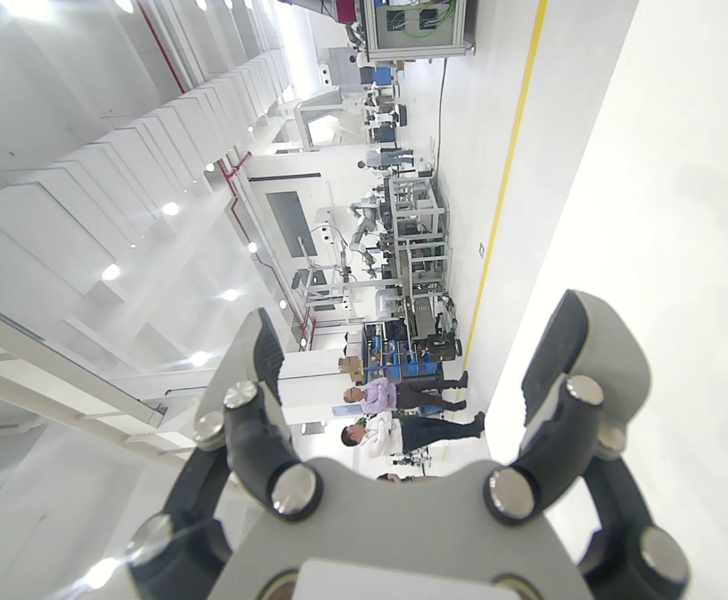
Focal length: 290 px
(1) Can you tell how far pixel (591, 204) is from the camera? I need it in meters. Return JSON.
Solution: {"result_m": 0.28}
(2) Can you tell if pixel (683, 298) is more than 0.1 meters away from the camera? Return JSON.
Solution: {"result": true}
(3) pixel (198, 478) further from lens than pixel (303, 416)
Return JSON.
Solution: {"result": false}
(4) Determine whether pixel (125, 115) or pixel (317, 322) is closer to the camera. Return JSON.
Solution: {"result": "pixel (125, 115)"}
(5) Quick one: depth of pixel (101, 405)? I need it in meters. Return JSON.
Solution: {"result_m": 3.45}
(6) If you stretched a string from pixel (683, 298) straight to pixel (303, 416), how long would it be? I need it in meters. Return JSON.
Solution: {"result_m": 6.69}
(7) distance from pixel (591, 204) to pixel (125, 115)? I need it in meters. Return JSON.
Solution: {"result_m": 4.80}
